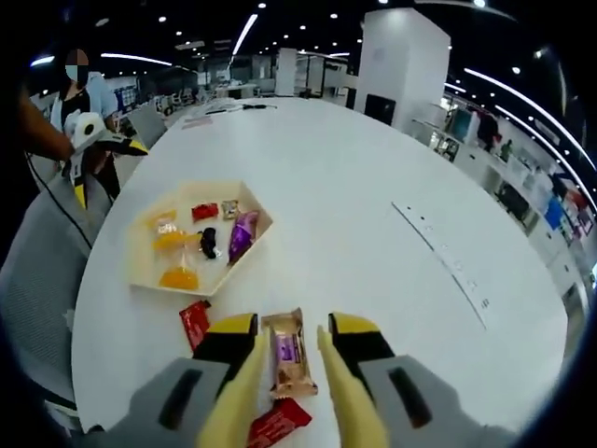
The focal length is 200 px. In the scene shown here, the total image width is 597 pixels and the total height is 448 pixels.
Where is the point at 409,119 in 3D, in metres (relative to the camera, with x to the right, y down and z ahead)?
(1.618, -1.544, 2.122)

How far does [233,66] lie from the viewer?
4083 millimetres

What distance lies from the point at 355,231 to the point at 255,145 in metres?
0.389

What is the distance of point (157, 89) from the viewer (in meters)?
3.658

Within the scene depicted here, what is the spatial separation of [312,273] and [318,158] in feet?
1.087

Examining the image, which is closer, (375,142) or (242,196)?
(242,196)

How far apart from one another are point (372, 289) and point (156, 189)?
443mm

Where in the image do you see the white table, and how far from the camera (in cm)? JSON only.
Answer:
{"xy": [373, 187], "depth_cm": 38.1}

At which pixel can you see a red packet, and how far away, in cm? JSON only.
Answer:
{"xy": [195, 322], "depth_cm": 15.5}

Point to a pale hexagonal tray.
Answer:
(252, 247)

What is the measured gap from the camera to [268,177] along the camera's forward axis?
0.378 m

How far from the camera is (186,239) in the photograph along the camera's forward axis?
0.213 m

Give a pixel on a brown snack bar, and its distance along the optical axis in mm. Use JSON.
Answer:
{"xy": [290, 358], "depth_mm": 137}

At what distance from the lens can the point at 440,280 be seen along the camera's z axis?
218 mm

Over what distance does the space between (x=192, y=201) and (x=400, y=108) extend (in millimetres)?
2797

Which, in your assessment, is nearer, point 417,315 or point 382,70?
point 417,315

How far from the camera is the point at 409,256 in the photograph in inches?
9.86

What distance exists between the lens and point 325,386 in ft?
0.434

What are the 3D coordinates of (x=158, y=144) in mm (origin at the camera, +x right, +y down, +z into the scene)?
(-524, -323, 564)

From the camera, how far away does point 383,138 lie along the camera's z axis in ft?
2.256

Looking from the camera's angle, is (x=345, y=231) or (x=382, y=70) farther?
(x=382, y=70)
